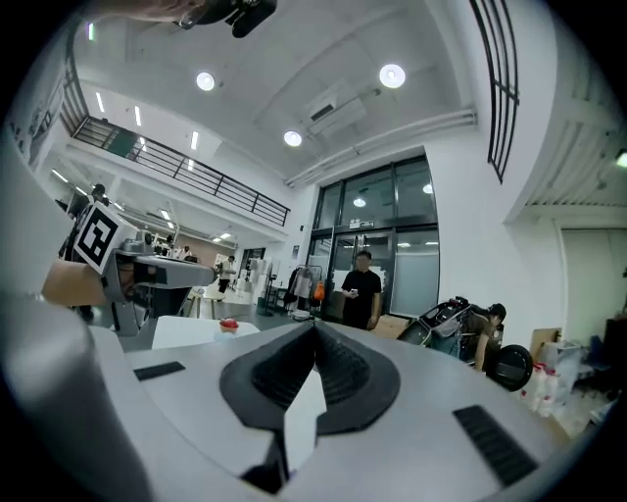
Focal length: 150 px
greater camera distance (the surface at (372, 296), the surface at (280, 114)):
surface at (280, 114)
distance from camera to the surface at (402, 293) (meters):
2.3
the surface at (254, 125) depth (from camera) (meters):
2.7
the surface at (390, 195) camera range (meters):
2.8
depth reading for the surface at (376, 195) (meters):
3.0
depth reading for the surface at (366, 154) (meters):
3.1
